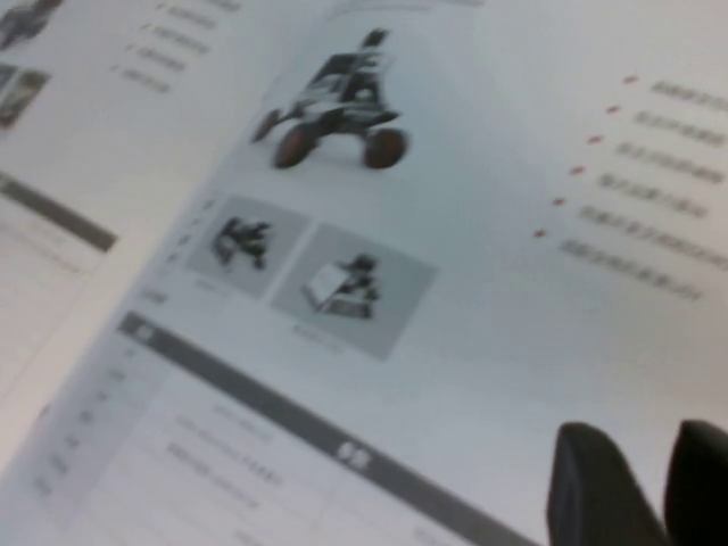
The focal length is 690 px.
How far into the scene is the spot at pixel (333,528), counting from the camera?
A: 52.0 cm
B: 30.6 cm
C: 18.0 cm
D: 10.6 cm
C

Between the spot at pixel (109,216) and the spot at pixel (226,312), which is further from where the shot was taken?
A: the spot at pixel (226,312)
B: the spot at pixel (109,216)
B

If you measured from the camera, would the spot at pixel (593,457) or the spot at pixel (217,174) be closer?
A: the spot at pixel (593,457)
B: the spot at pixel (217,174)
A

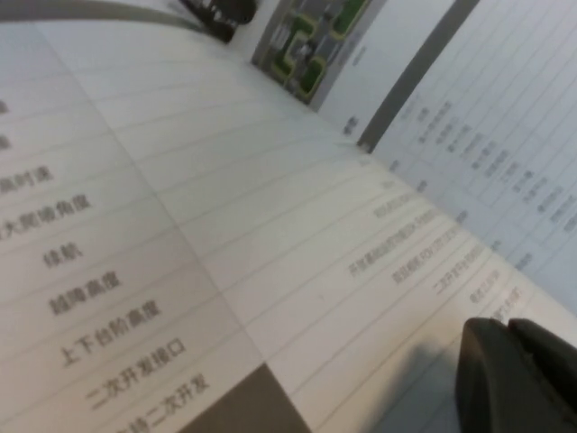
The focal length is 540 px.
How far into the scene is the spot at pixel (561,396), counting from the camera?
A: 17.1 cm
B: 4.2 cm
C: 34.8 cm
D: 8.4 cm
D

Between the spot at pixel (549,366) and the spot at pixel (568,120), which is further from where the shot was taken?
A: the spot at pixel (549,366)
B: the spot at pixel (568,120)
B

If you measured from the camera, would the spot at pixel (562,95) or the spot at pixel (490,369) be closer?
A: the spot at pixel (490,369)
B: the spot at pixel (562,95)
A

